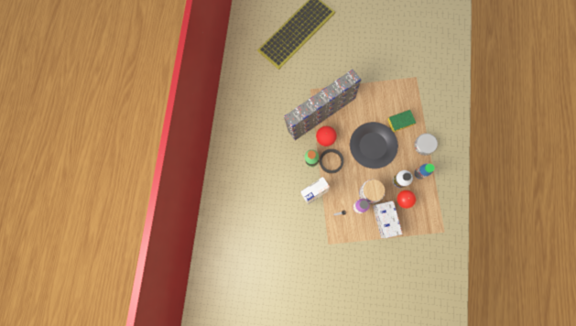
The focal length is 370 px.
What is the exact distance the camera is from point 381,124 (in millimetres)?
1467

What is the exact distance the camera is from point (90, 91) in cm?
241.5

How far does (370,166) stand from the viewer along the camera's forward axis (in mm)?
1442

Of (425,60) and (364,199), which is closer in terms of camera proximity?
(364,199)

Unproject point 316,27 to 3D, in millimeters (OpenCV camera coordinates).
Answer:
(125, -586, 1564)

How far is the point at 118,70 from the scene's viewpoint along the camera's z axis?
2.425m

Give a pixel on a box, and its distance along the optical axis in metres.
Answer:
[387, 220], 1.345 metres

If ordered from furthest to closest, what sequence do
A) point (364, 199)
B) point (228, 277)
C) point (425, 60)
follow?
point (425, 60) → point (228, 277) → point (364, 199)

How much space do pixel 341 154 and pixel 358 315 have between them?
60.5 centimetres

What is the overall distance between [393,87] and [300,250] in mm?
762

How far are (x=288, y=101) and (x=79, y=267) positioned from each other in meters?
1.651

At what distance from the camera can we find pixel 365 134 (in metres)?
1.476

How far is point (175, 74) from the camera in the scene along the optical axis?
1152mm

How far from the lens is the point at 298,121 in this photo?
4.267 ft

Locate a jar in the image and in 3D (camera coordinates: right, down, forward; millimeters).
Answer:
(372,190), at (306, 100, 1317)

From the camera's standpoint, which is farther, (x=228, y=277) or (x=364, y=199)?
(x=228, y=277)

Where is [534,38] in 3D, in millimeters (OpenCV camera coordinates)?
(1558, -789, 2243)

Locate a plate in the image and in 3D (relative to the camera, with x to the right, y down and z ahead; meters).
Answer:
[374,145], at (0.349, -0.073, 1.466)

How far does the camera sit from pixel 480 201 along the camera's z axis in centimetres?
209.6

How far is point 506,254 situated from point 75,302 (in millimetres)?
2469

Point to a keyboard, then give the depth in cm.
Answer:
[296, 31], 156.7 cm
